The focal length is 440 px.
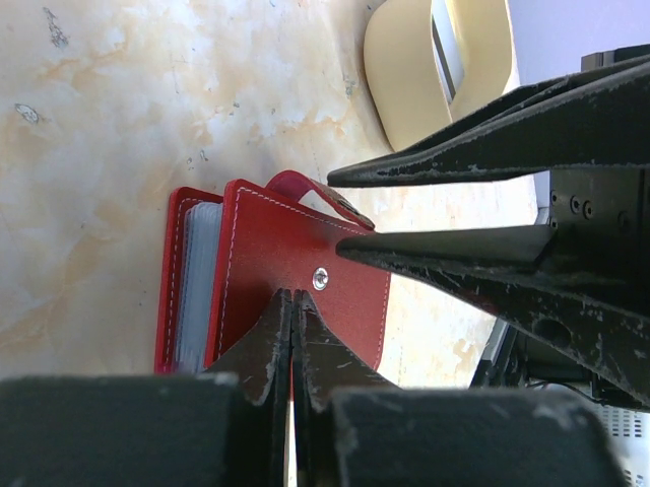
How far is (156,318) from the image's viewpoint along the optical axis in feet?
0.448

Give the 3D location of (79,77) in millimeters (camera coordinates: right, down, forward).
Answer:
(-70, -47, 119)

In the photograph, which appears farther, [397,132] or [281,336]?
[397,132]

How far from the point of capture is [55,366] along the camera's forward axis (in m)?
0.111

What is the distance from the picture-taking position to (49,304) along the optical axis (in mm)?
110

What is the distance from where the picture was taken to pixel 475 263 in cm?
13.1

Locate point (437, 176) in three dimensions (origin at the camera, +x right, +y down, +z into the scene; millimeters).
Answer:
(32, -19, 129)

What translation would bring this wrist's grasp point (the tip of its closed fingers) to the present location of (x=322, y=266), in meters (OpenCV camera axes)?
(0.010, -0.011, 0.020)

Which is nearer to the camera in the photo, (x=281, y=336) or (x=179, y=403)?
(x=179, y=403)

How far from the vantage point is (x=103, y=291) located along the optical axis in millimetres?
122

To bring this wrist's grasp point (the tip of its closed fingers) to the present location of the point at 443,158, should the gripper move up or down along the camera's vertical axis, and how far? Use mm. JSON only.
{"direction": "up", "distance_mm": 43}

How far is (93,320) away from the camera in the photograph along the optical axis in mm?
120

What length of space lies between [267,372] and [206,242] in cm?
7.4

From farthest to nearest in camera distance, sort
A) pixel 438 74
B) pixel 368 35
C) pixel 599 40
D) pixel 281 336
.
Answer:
1. pixel 599 40
2. pixel 368 35
3. pixel 438 74
4. pixel 281 336

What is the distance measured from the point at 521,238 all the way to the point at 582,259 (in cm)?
2.1

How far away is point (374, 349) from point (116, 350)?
114mm

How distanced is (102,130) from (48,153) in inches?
0.70

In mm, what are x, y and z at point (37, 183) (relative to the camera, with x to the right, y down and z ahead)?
(-75, -16, 108)

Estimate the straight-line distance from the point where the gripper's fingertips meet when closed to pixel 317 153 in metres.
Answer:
0.090

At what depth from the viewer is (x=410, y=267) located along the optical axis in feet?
0.471

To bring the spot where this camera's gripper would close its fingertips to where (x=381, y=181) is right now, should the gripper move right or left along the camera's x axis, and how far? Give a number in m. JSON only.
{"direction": "right", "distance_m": 0.029}

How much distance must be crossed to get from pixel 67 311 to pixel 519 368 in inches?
18.18

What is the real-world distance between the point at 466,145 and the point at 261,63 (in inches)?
4.01

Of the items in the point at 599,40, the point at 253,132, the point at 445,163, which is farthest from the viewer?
the point at 599,40

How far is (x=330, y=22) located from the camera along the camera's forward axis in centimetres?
22.7

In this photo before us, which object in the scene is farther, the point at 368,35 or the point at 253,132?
the point at 368,35

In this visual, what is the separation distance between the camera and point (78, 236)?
0.117m
